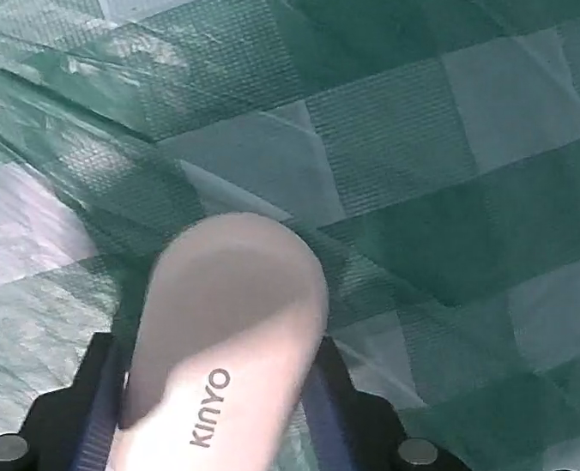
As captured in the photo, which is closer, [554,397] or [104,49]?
[104,49]

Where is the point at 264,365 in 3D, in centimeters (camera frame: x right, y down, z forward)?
(-0.5, 2.6, 10.3)

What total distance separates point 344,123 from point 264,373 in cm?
5.9

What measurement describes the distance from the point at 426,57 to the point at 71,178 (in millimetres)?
90

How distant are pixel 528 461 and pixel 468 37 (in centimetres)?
12.4

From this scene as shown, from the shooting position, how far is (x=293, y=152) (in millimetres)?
122

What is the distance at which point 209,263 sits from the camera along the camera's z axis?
10.0 cm

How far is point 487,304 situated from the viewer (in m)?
0.13

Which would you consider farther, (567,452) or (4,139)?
(567,452)

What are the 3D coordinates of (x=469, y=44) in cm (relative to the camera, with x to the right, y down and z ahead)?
(4.5, -4.6, 11.9)

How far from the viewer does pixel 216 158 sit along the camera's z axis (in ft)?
0.40

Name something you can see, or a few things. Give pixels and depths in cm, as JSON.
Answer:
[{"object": "green checked tablecloth", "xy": [531, 143], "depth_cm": 12.5}, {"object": "white KINYO case", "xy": [221, 390], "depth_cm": 10.3}]

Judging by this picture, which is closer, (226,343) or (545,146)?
(226,343)

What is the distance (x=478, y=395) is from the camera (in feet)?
0.45

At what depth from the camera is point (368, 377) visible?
134 millimetres

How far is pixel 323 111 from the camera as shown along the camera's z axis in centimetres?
12.0

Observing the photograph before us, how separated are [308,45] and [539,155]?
6.5 centimetres

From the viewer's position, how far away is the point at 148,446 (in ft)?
0.34
